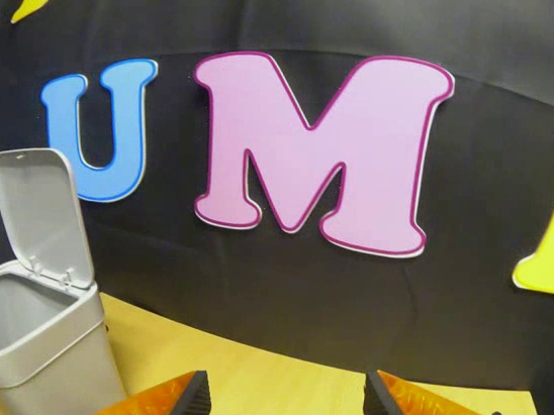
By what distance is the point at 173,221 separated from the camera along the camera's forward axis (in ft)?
1.850

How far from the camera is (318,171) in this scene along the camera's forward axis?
43.5 cm

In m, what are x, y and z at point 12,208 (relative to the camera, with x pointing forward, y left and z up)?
(0.340, 0.365, 0.015)

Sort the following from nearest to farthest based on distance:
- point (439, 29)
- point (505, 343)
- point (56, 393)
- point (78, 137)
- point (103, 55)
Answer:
point (56, 393) → point (439, 29) → point (505, 343) → point (103, 55) → point (78, 137)

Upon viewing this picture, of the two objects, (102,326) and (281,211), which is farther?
(281,211)

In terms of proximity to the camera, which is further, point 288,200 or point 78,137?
point 78,137

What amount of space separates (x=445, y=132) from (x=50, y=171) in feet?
1.554

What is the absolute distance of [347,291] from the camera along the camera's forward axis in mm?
489

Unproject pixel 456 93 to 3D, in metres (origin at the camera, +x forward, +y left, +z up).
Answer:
(0.346, -0.224, 0.174)

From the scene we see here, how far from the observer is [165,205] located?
21.97 inches

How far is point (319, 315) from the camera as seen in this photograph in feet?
1.735

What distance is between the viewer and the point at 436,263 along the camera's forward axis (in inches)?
16.47

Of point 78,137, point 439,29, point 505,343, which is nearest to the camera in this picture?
point 439,29

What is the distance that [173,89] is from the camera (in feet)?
1.577

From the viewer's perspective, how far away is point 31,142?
24.37 inches

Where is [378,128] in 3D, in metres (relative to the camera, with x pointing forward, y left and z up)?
(0.391, -0.128, 0.117)

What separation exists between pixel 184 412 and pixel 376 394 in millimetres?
80

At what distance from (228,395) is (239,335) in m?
0.164

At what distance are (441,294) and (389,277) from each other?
0.292 ft

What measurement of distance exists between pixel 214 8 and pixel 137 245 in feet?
1.733

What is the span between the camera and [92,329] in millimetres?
315

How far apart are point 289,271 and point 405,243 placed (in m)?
0.194

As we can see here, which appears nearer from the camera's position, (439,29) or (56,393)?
(56,393)
